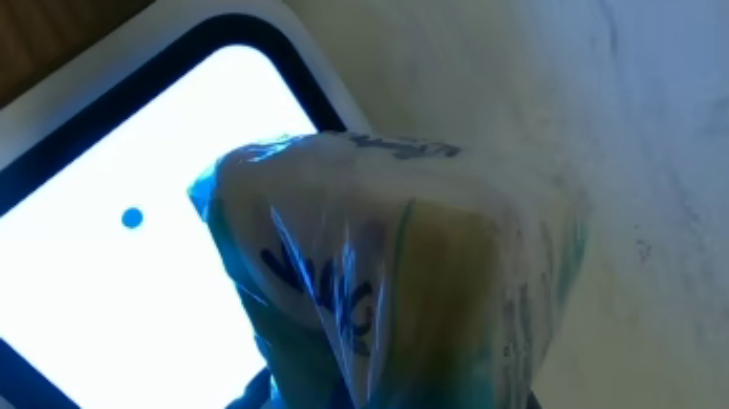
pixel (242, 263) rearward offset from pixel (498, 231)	1.2 inches
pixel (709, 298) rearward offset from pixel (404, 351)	4.5 inches
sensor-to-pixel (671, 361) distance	8.1 inches
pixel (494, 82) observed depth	7.2 inches
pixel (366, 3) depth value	7.3 inches
